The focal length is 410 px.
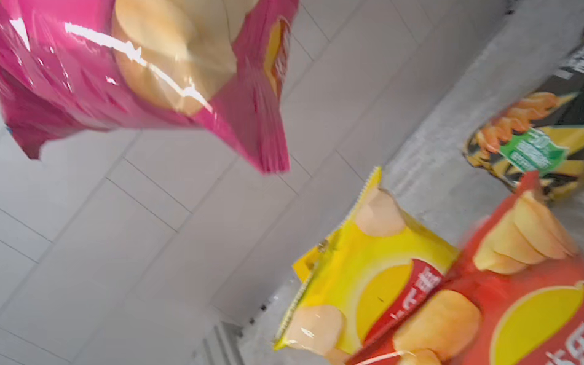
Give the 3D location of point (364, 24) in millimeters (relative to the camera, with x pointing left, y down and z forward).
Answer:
(-111, -223, 672)

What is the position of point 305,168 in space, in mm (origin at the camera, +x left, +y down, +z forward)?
(-21, -18, 698)

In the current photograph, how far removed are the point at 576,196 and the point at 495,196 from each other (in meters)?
0.085

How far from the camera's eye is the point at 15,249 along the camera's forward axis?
58.8cm

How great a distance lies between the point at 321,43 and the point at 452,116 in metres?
0.223

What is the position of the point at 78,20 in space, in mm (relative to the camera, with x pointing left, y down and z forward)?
(87, -60, 176)

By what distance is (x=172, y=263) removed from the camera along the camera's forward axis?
2.188ft

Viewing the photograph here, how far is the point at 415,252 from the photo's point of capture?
305mm

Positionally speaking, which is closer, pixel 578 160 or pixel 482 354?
pixel 482 354

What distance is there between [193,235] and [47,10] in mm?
508

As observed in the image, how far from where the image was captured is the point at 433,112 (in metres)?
0.668

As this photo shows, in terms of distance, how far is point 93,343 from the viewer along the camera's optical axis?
26.06 inches

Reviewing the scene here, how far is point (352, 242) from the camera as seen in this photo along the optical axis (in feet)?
1.036

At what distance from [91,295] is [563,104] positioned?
0.660 m

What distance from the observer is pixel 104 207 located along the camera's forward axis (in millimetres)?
610

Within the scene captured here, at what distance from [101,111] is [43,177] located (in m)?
0.454

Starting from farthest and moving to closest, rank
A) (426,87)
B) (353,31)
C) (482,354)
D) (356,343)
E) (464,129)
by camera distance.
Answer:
(426,87), (353,31), (464,129), (356,343), (482,354)

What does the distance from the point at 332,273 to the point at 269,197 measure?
0.388 metres

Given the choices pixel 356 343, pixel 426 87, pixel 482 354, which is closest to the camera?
pixel 482 354

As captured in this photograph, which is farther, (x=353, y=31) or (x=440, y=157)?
(x=353, y=31)

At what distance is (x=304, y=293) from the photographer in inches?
12.60

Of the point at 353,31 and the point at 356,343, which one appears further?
the point at 353,31

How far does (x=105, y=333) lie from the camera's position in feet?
2.183
